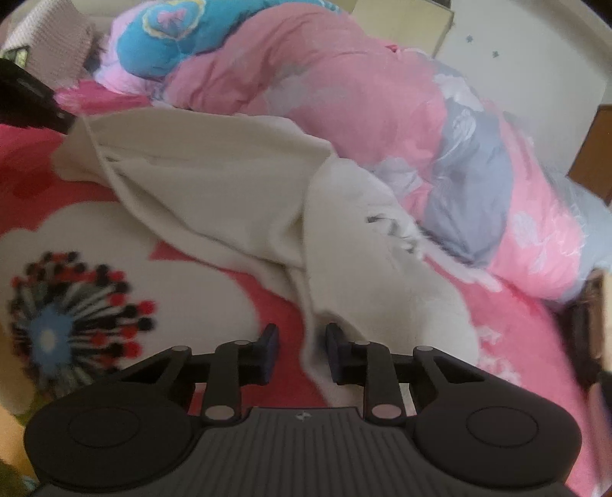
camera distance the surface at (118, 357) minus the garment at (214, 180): -0.076 m
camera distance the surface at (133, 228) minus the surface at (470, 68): -1.537 m
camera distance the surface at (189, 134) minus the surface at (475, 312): -0.099 m
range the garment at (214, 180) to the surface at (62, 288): 0.128 m
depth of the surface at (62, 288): 0.125 m
